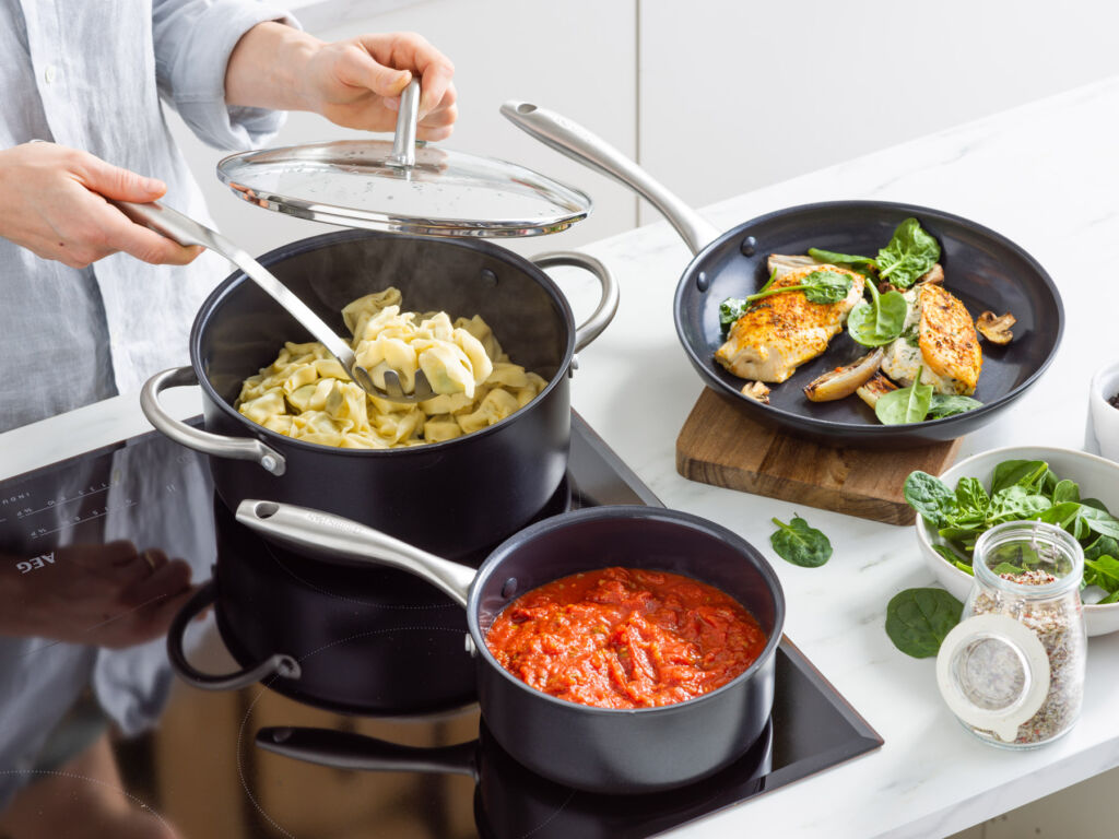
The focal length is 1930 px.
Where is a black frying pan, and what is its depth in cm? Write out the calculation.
Location: (833, 232)
Opposite edges: (502, 110), (1047, 366)
Size in pixels = √((1047 - 502)² + (366 - 110)²) = 602 px
Actual size ≈ 43.4 cm
Distance from the camera = focal length · actual size / size in pixels = 1930 · 43.4 / 602 = 139.1 cm
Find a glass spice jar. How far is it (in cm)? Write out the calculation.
Location: (1020, 638)
Opposite edges: (1006, 747), (1035, 521)
Size in pixels = √((1035 - 1006)² + (747 - 521)²) = 228 px
Actual size ≈ 12.6 cm
Distance from the camera = focal length · actual size / size in pixels = 1930 · 12.6 / 228 = 106.7 cm
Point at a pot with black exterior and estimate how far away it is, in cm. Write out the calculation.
Location: (542, 563)
Opposite edges: (246, 500), (770, 710)
Size in pixels = √((770 - 246)² + (710 - 500)²) = 565 px
Actual size ≈ 32.0 cm
Distance from the camera = focal length · actual size / size in pixels = 1930 · 32.0 / 565 = 109.3 cm
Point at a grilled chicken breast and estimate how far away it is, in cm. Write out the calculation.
Location: (785, 329)
Opposite edges: (727, 367), (860, 278)
Size in pixels = √((860 - 727)² + (367 - 278)²) = 160 px
Actual size ≈ 11.2 cm
Distance from the camera = focal length · actual size / size in pixels = 1930 · 11.2 / 160 = 135.1 cm
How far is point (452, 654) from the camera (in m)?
1.176
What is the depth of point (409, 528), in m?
1.178
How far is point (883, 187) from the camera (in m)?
1.588
